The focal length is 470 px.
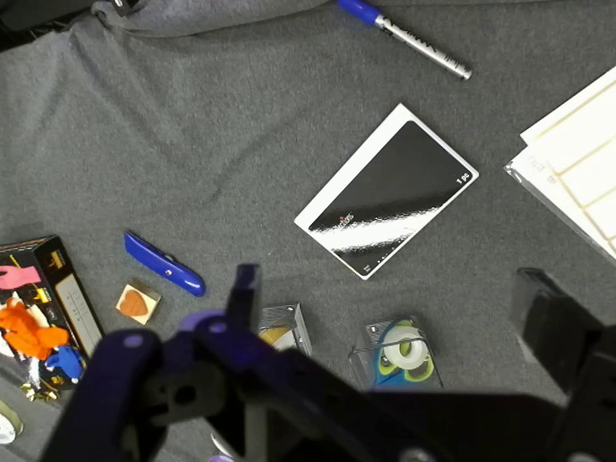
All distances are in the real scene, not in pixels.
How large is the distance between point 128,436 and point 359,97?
0.508m

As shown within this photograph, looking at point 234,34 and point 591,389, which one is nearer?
point 591,389

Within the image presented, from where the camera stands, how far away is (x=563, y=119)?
20.21 inches

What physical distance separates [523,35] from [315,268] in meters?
0.364

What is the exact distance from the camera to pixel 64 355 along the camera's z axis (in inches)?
28.85

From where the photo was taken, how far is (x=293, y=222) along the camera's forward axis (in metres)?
0.621

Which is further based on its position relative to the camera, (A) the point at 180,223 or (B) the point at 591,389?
(A) the point at 180,223

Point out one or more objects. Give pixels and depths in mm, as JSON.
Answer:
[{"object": "black-and-white flat pack", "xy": [394, 192], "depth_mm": 578}, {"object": "handles", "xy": [391, 378], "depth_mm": 613}]

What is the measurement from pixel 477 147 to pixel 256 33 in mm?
284

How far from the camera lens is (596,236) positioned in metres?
0.556

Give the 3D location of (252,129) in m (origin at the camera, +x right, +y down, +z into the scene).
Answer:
(-0.069, -0.126, 0.582)

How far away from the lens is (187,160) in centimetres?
61.5

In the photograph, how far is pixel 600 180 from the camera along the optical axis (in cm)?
53.1

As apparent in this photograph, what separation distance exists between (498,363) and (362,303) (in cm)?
20.4

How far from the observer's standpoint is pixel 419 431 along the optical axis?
0.076m

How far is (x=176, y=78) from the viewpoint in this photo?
57.5 cm

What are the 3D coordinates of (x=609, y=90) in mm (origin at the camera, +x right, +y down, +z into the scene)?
(315, -146, 495)

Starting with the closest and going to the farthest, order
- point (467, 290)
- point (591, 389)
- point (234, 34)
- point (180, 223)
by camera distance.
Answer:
point (591, 389), point (234, 34), point (467, 290), point (180, 223)
